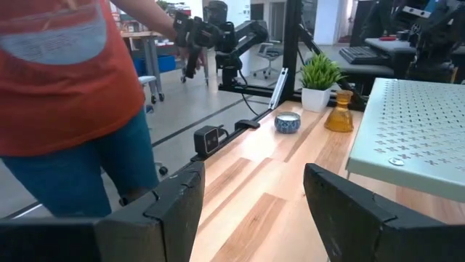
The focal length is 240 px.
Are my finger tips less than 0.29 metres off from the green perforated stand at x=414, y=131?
Yes.
